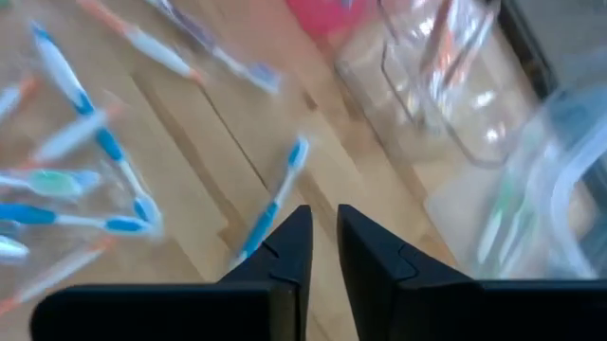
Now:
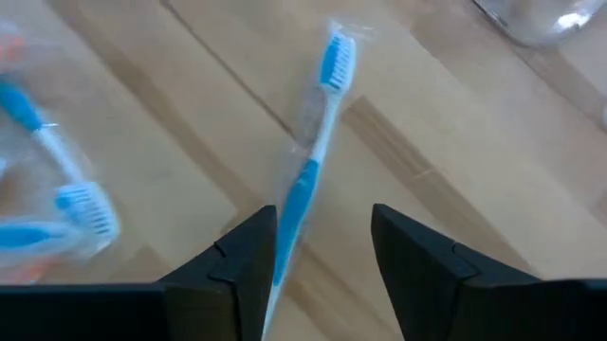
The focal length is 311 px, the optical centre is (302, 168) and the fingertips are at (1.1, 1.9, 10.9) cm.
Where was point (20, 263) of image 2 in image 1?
[99, 236]
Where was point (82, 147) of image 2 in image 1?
[142, 172]
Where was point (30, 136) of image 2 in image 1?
[114, 162]
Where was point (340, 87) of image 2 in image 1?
[296, 166]
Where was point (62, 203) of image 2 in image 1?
[137, 207]
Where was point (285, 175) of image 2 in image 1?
[258, 209]
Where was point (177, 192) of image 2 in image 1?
[195, 209]
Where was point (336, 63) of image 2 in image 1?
[297, 155]
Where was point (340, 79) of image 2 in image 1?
[298, 162]
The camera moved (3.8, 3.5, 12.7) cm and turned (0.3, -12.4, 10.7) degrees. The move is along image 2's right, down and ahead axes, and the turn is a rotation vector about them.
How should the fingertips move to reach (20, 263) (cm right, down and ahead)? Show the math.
In image 1: (99, 236)
Lens distortion: small
With the camera's turn undone = (99, 236) rotated by (-0.3, 12.4, -10.7) degrees = (198, 258)
Disparity in x = 198 - 20 = 178 px
Pixels from centre = 198 - 302 = -104 px
Depth = (focal length · move right - pixels from centre · move ahead) / disparity = (311 · 3.8 - (-104) · 12.7) / 178 = (1181.8 - (-1320.8)) / 178 = 2502.6 / 178 = 14.1 cm
Right of the camera ≈ -13.0 cm
Down from the camera ≈ 4.4 cm
From the fingertips = (right, down, depth) - fingertips = (-13.0, 4.4, 14.1) - (1.1, 1.9, 10.9) = (-14.1, 2.5, 3.2) cm
Between the fingers? no
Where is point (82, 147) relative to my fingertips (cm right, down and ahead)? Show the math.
In image 1: (142, 172)
Lens distortion: small
With the camera's turn undone = (142, 172) rotated by (-0.3, 12.4, -10.7) degrees = (223, 195)
Disparity in x = 223 - 82 = 141 px
Pixels from centre = 223 - 302 = -79 px
Depth = (focal length · move right - pixels from centre · move ahead) / disparity = (311 · 3.8 - (-79) · 12.7) / 141 = (1181.8 - (-1003.3)) / 141 = 2185.1 / 141 = 15.5 cm
Right of the camera = (x - centre x) · depth / focal length = (82 - 302) · 15.5 / 311 = -11.0 cm
Down from the camera = (y - centre y) · depth / focal length = (147 - 168) · 15.5 / 311 = -1.0 cm
From the fingertips = (right, down, depth) - fingertips = (-11.0, -1.0, 15.5) - (1.1, 1.9, 10.9) = (-12.1, -2.9, 4.6) cm
Between the fingers? no
